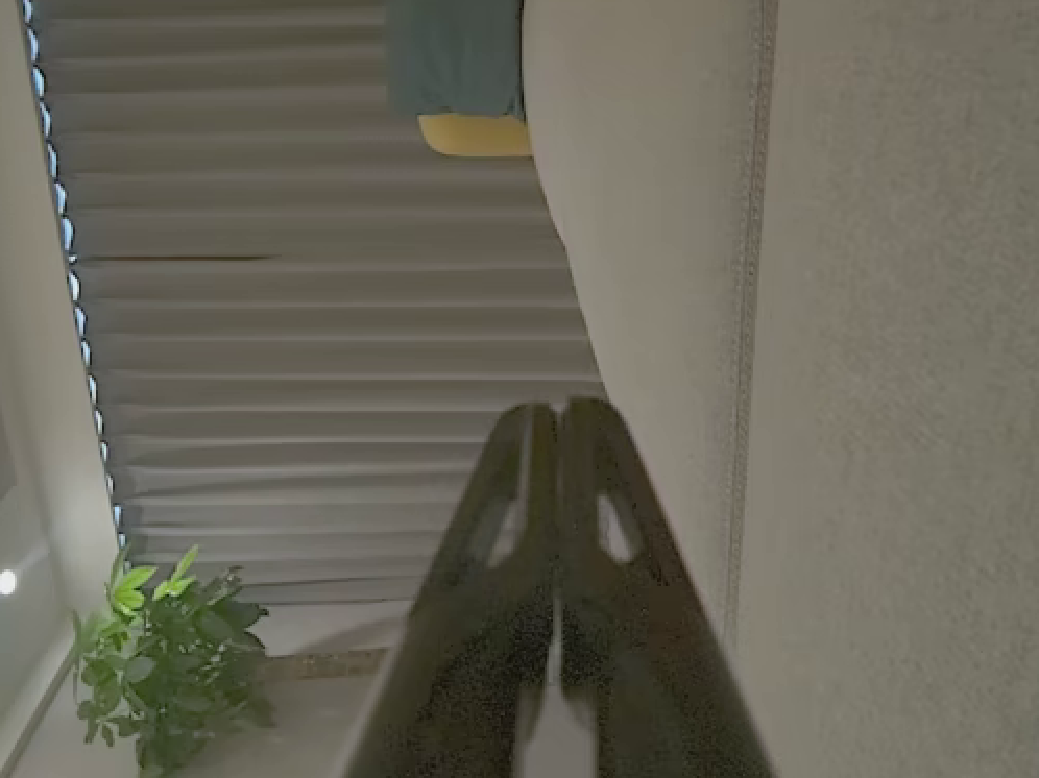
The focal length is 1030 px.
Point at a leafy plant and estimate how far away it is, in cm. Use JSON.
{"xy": [174, 651], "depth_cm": 345.8}
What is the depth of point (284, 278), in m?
3.925
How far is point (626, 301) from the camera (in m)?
0.869
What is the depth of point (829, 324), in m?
0.313
